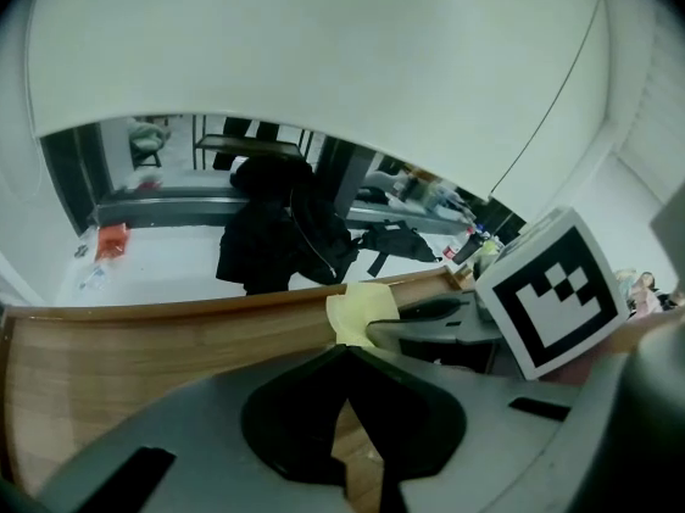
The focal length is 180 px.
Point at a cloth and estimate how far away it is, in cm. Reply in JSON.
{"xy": [361, 311], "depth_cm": 18.3}
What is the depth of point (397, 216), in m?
0.94
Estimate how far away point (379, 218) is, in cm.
84.2
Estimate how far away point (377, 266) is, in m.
0.69
